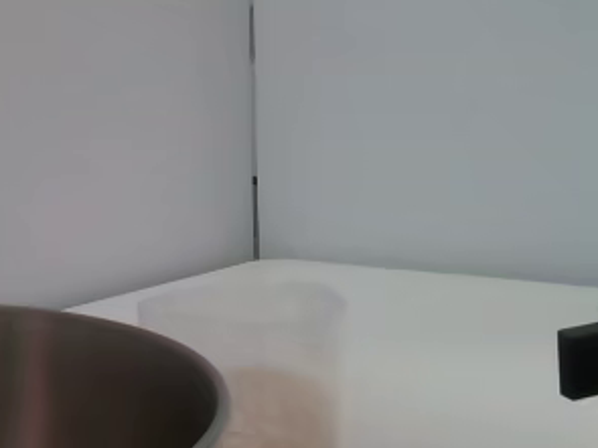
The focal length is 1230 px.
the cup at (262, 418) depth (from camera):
15.1 inches
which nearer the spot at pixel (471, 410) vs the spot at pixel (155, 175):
The spot at pixel (471, 410)
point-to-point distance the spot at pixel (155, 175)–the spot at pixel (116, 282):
3.3 inches
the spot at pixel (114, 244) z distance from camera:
33.0 inches
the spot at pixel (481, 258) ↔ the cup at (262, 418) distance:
20.2 inches
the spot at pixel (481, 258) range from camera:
34.6 inches
